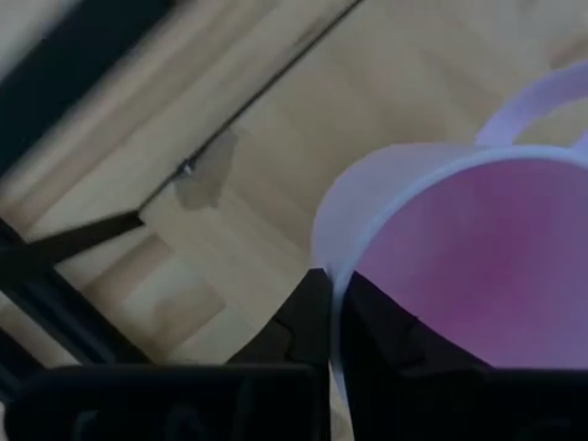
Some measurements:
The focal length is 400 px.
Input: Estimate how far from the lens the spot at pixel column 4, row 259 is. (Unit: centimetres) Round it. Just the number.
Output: 11
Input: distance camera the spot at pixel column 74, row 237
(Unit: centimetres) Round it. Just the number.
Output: 14
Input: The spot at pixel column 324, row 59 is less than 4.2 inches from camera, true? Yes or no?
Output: no
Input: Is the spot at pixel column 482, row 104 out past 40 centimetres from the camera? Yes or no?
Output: no
